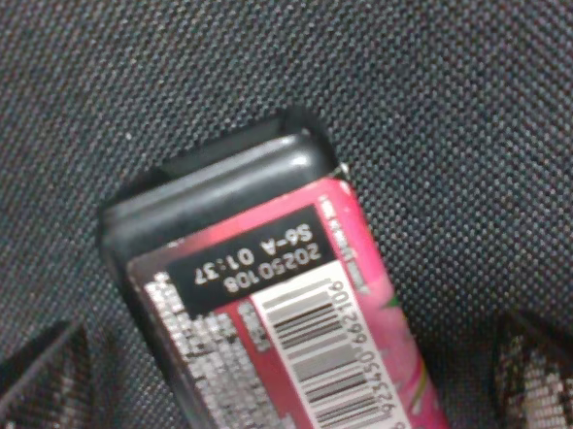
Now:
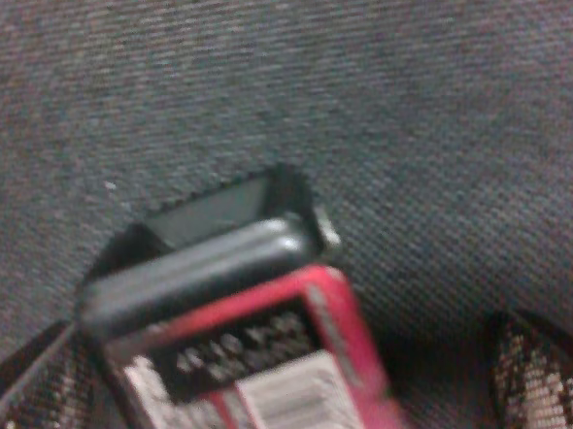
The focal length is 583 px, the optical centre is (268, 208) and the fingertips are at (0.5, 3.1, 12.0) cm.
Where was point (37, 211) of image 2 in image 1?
[59, 165]
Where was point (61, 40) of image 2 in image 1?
out of view
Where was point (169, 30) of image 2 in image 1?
out of view
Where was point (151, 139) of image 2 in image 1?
[168, 88]
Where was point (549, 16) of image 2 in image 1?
out of view
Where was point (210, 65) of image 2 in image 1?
[224, 10]
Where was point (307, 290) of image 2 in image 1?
[318, 202]
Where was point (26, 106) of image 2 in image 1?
[49, 60]
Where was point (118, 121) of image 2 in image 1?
[137, 72]
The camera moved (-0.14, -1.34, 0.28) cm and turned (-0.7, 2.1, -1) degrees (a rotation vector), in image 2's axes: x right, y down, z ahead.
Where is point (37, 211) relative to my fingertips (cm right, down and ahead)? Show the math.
Same point in image 1: (59, 165)
Lens distortion: small
Corrected for the turn = (59, 165) rotated by (0.7, -2.1, 1) degrees = (35, 153)
Parallax in y = 153 − 211 = -58 px
Pixels from centre = 153 − 208 = -55 px
Depth = (focal length × move down − pixels from centre × move ahead) / parallax = (583 × (-1.34) − (-55) × 0.28) / (-58) = (-781.22 − (-15.4)) / (-58) = -765.82 / (-58) = 13.2 cm
Right of the camera = (x − centre x) × depth / focal length = (37 − 268) × 13.2 / 583 = -5.2 cm
Down from the camera = (y − centre y) × depth / focal length = (211 − 208) × 13.2 / 583 = 0.1 cm
From the fingertips = (right, down, depth) − fingertips = (-5.2, 0.1, 13.2) − (0.5, 3.1, 12.0) = (-5.7, -3.0, 1.2) cm
Between the fingers? no
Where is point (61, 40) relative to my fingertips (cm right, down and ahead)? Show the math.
Same point in image 1: out of view, so can't triangulate
Estimated depth ≈ 12.0 cm
Right of the camera = (x − centre x) × depth / focal length = (61 − 268) × 12.0 / 583 = -4.3 cm
Down from the camera = (y − centre y) × depth / focal length = (40 − 208) × 12.0 / 583 = -3.5 cm
From the fingertips = (right, down, depth) − fingertips = (-4.3, -3.5, 12.0) − (0.5, 3.1, 12.0) = (-4.8, -6.6, 0.0) cm
Between the fingers? no
